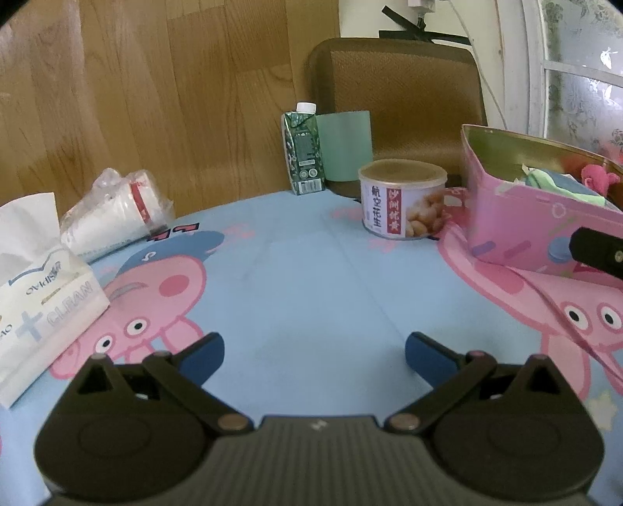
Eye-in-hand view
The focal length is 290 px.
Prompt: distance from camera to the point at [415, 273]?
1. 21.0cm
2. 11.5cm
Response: 1

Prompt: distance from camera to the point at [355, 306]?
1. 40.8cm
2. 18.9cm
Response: 2

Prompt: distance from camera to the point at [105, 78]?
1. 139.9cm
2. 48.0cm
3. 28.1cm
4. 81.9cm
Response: 3

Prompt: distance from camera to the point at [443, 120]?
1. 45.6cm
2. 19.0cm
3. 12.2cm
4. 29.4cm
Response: 1

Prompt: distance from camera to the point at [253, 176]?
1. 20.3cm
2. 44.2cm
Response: 2

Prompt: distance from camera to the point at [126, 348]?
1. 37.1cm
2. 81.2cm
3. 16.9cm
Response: 3

